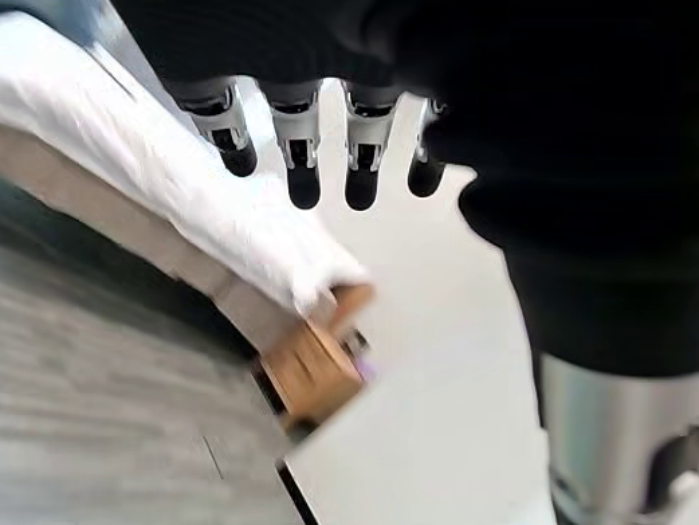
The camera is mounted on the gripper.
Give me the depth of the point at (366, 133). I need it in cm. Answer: 15.8cm
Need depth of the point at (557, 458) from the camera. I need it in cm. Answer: 8.0cm
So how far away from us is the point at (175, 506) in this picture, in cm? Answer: 104.4cm
